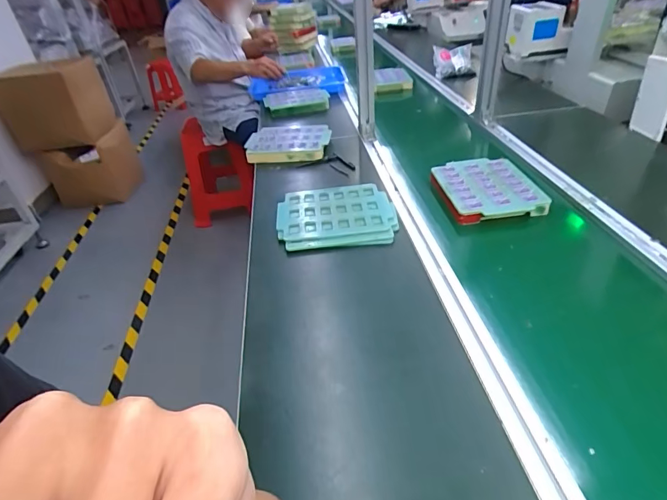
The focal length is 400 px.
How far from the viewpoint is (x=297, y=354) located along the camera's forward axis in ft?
1.788

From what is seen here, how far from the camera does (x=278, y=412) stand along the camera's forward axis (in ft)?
1.568

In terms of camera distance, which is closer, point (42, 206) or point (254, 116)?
point (254, 116)

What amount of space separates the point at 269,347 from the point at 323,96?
102.9 cm

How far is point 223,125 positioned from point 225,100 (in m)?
0.121

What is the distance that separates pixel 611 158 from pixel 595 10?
601mm

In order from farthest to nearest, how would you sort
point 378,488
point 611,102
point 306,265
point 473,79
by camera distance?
point 473,79, point 611,102, point 306,265, point 378,488

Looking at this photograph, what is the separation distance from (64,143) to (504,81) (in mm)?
2249

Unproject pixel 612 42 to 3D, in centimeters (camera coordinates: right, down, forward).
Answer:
(91.9, -68.3, 132.8)

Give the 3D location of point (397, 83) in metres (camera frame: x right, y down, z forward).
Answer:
(0.245, -0.636, 1.535)

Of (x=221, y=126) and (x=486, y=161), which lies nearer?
(x=486, y=161)

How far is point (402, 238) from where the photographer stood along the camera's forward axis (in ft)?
2.449

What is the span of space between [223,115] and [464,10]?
1674 mm

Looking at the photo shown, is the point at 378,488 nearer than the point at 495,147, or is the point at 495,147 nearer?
the point at 378,488

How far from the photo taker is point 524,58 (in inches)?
55.43

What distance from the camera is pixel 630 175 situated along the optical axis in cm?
100.0

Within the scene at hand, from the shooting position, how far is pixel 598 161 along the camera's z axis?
1.055m

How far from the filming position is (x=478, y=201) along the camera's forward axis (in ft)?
2.567

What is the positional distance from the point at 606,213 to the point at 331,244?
1.707 ft

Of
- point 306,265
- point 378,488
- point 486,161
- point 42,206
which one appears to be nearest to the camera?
point 378,488

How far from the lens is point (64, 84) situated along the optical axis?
6.807 feet

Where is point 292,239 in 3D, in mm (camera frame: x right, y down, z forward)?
(-75, -19, 741)

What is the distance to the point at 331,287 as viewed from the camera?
64.8cm
